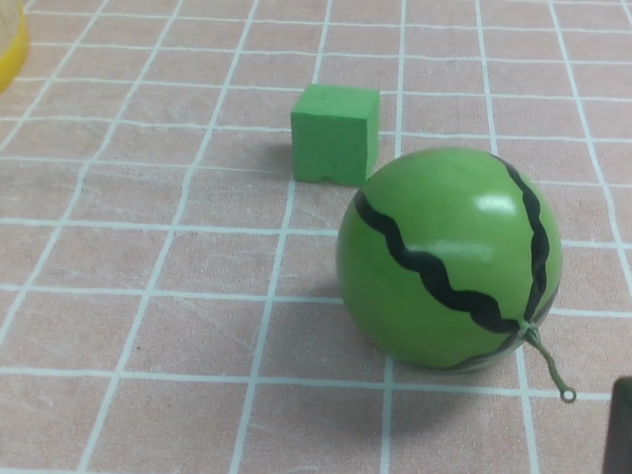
The watermelon at (448, 257) and the spot at pixel (482, 410) differ in depth, and the closer of them is the watermelon at (448, 257).
The spot at pixel (121, 302) and the spot at pixel (24, 44) differ in depth, and the closer of them is the spot at pixel (121, 302).
The spot at pixel (97, 302) and the spot at pixel (255, 160) differ in depth, and the closer of them is the spot at pixel (97, 302).
In this image, the depth of the spot at pixel (194, 114) is roughly 16.0 inches.
The distance between the lens and the spot at pixel (138, 152) is 15.1 inches.
The watermelon at (448, 257) lies at a distance from the spot at pixel (194, 114) of about 8.8 inches.
In the real scene, the spot at pixel (482, 410) and the spot at pixel (121, 302) are separated by 5.8 inches, point to point.
